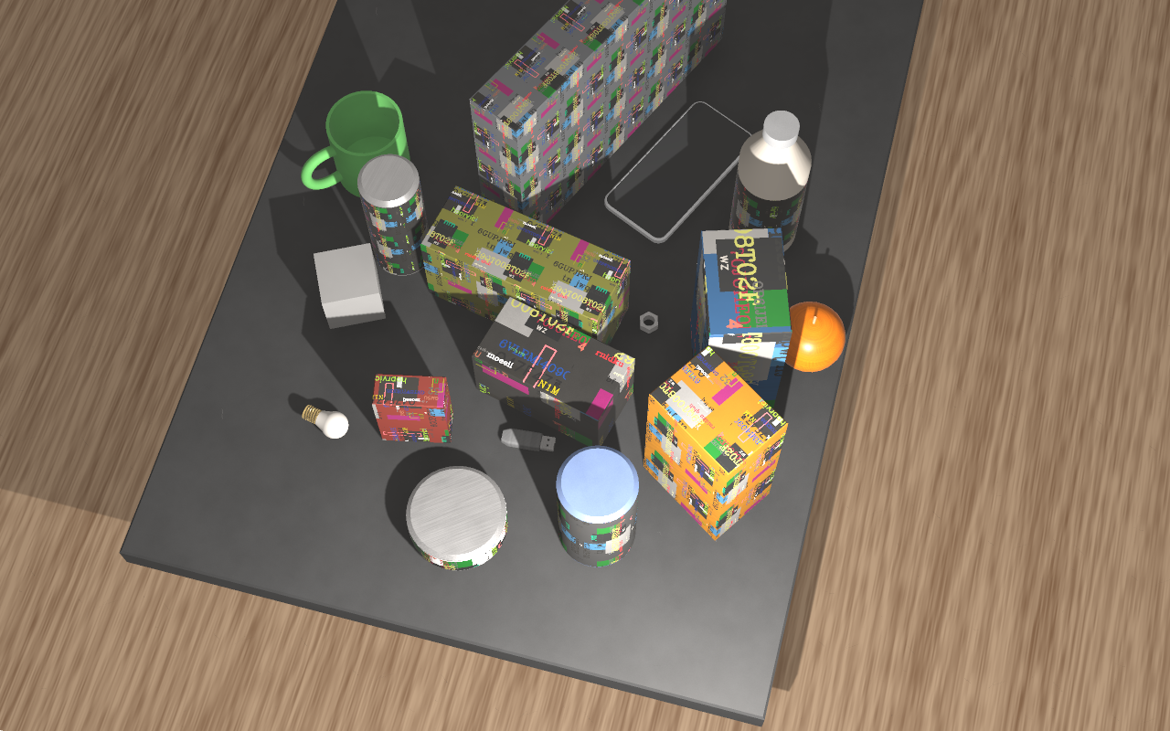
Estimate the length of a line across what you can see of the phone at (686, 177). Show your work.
True size ≈ 7.1 cm
Endpoints: (653, 147), (706, 196)
Size in pixels = √((706 - 653)² + (196 - 147)²) = 72 px
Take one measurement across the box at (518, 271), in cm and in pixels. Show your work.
True size ≈ 18.8 cm
Endpoints: (427, 233), (623, 316)
Size in pixels = √((623 - 427)² + (316 - 233)²) = 213 px
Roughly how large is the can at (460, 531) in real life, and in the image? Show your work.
True size ≈ 8.9 cm
Endpoints: (443, 468), (471, 568)
Size in pixels = √((471 - 443)² + (568 - 468)²) = 104 px
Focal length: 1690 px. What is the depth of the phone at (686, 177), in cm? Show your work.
Distance = focal length · true size / size in pixels = 1690 · 7.1 / 72 = 166.7 cm
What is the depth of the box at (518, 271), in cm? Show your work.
Distance = focal length · true size / size in pixels = 1690 · 18.8 / 213 = 149.2 cm
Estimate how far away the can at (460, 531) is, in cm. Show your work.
Distance = focal length · true size / size in pixels = 1690 · 8.9 / 104 = 144.6 cm
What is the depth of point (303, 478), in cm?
147.5
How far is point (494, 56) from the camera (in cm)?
165.6
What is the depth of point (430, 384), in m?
1.422
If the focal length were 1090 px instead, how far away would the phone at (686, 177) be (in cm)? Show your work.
Distance = focal length · true size / size in pixels = 1090 · 7.1 / 72 = 107.5 cm
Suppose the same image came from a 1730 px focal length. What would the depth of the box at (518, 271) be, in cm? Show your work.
Distance = focal length · true size / size in pixels = 1730 · 18.8 / 213 = 152.7 cm
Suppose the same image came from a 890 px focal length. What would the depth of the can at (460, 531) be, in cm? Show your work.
Distance = focal length · true size / size in pixels = 890 · 8.9 / 104 = 76.2 cm
